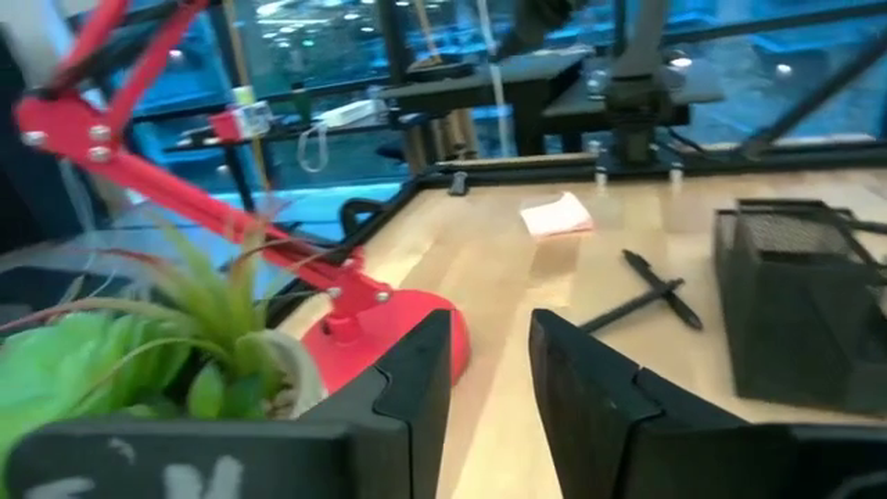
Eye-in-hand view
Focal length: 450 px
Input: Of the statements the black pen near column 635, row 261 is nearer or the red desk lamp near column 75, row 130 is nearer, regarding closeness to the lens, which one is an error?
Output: the black pen is nearer
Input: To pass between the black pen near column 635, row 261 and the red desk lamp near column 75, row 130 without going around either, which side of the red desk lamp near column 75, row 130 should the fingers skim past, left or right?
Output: right
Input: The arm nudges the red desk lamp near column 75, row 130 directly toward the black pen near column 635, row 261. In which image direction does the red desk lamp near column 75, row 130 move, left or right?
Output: right
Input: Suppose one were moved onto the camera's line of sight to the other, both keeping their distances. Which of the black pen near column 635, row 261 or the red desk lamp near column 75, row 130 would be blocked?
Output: the black pen
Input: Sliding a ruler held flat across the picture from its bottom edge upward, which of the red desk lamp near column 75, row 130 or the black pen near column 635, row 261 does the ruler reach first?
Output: the black pen
